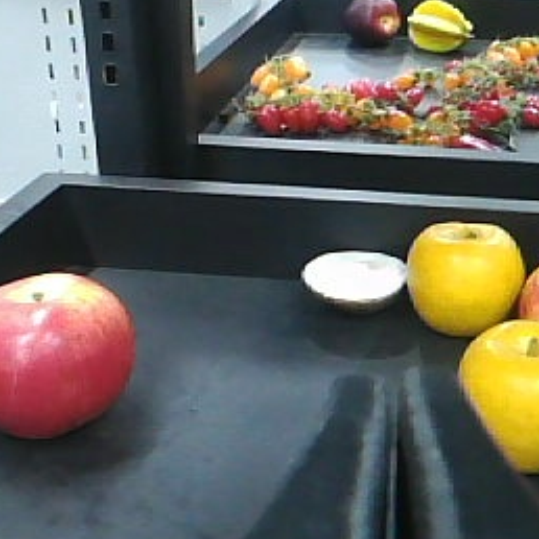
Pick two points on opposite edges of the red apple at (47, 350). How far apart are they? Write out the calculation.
Actual size ≈ 9.2 cm
Opposite edges: (47, 274), (47, 437)
Size in pixels = 437 − 274 = 163 px
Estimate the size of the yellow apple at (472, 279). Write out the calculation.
Actual size ≈ 7.8 cm
Opposite edges: (408, 279), (523, 279)
Size in pixels = 523 − 408 = 115 px
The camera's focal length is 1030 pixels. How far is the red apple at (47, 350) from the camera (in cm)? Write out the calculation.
Distance = focal length × actual size ÷ size in pixels = 1030 × 9.2 ÷ 163 = 58.1 cm
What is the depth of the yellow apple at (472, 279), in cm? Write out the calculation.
Distance = focal length × actual size ÷ size in pixels = 1030 × 7.8 ÷ 115 = 69.9 cm
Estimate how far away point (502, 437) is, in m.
0.551
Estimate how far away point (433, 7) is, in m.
1.460
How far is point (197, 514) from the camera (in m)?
0.538
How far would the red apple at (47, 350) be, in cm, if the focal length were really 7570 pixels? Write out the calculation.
Distance = focal length × actual size ÷ size in pixels = 7570 × 9.2 ÷ 163 = 427.3 cm
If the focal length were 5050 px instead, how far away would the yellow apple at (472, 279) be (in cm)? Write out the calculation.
Distance = focal length × actual size ÷ size in pixels = 5050 × 7.8 ÷ 115 = 342.5 cm
